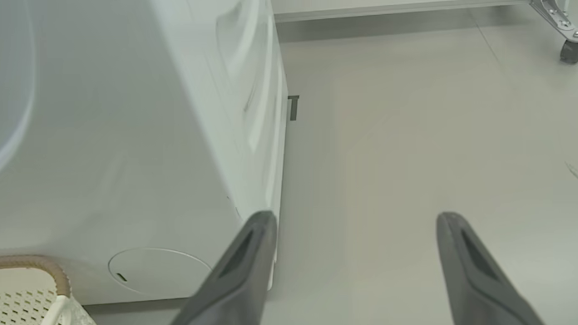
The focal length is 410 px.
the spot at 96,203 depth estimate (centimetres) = 36.6
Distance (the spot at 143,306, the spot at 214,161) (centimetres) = 28.9
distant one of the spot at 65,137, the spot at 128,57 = spot at 65,137
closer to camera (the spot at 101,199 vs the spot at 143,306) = spot at 101,199
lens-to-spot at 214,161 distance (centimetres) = 33.1
